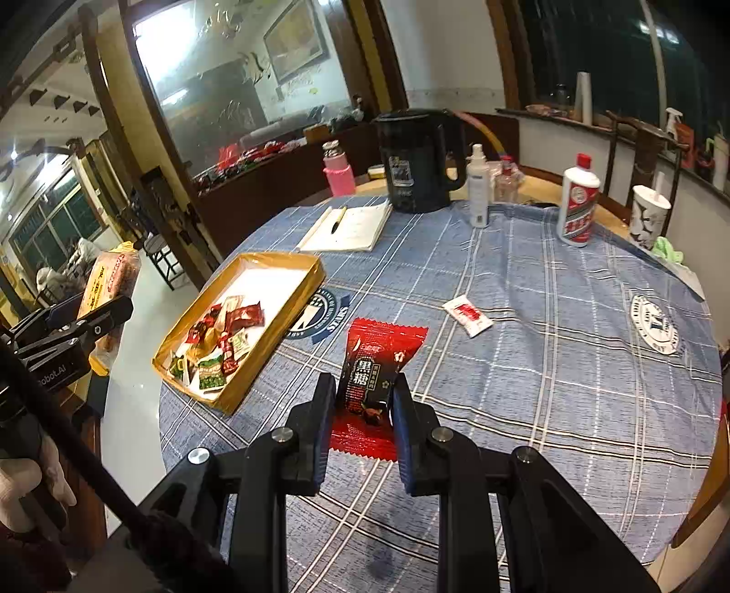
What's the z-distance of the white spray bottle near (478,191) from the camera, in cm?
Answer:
48 cm
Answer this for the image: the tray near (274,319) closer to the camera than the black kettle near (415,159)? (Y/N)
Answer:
Y
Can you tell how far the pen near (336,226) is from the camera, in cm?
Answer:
64 cm
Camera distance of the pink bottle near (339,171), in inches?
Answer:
31 in
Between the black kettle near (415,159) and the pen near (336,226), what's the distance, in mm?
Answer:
240 mm
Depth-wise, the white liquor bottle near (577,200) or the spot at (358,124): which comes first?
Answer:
The white liquor bottle near (577,200)
